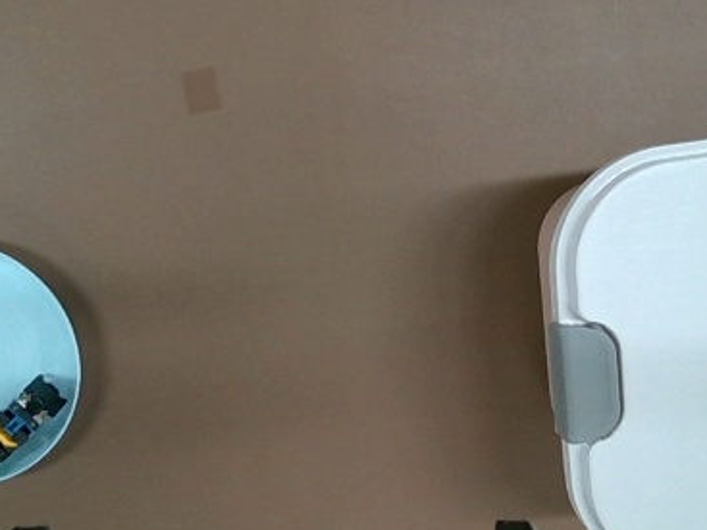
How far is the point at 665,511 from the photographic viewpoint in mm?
413

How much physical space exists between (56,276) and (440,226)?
0.931ft

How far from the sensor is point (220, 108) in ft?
1.73

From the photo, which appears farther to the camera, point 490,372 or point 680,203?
point 490,372

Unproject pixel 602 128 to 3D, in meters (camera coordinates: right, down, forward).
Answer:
(0.176, -0.097, 0.534)

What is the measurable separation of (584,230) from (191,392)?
12.41 inches

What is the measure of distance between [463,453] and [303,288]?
0.17 metres

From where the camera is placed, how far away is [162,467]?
566mm

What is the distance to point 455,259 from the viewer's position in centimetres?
54.6

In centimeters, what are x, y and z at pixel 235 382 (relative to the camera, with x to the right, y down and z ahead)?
(-8.8, 8.8, 55.7)

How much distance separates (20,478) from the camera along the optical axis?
1.856 ft

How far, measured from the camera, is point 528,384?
1.838 ft

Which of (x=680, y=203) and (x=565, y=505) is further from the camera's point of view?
(x=565, y=505)

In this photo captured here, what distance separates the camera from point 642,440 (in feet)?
1.33

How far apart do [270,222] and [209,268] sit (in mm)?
57

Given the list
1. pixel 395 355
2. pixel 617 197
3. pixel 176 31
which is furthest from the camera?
pixel 395 355

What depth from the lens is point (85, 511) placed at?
570mm

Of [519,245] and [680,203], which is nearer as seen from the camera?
[680,203]

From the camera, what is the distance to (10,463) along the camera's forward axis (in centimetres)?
54.8

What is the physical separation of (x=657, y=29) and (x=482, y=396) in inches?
11.37

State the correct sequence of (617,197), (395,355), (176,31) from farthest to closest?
(395,355) → (176,31) → (617,197)

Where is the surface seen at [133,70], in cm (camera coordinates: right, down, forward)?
(-15.6, -13.9, 52.3)

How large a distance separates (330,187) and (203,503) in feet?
0.85
